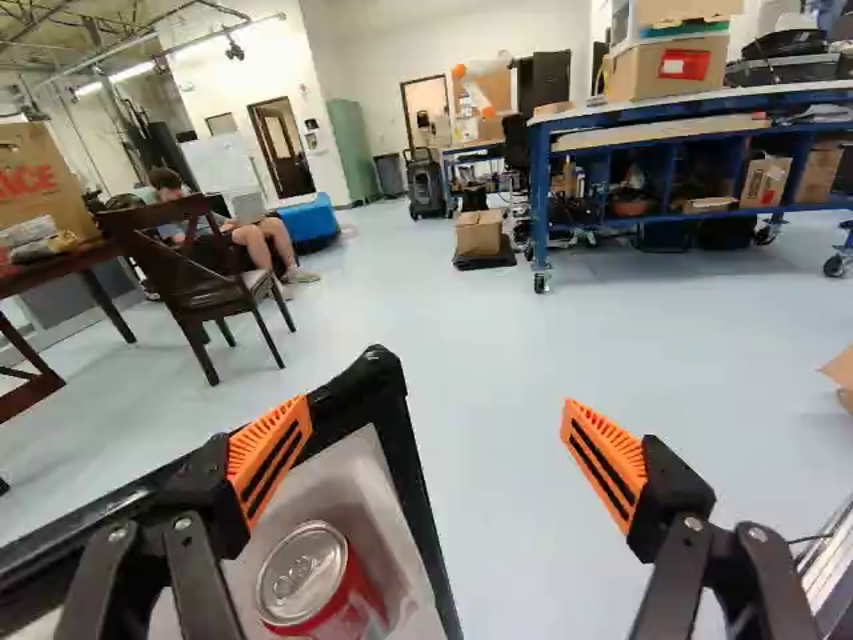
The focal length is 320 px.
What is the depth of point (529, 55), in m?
6.034
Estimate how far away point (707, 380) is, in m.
1.270
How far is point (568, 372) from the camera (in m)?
1.428
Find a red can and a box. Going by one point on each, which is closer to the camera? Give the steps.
Red can: at (315, 594), depth ≈ 17.1 cm
Box: at (477, 227), depth ≈ 275.4 cm
Comparison: 17.1 < 275.4
Closer: red can
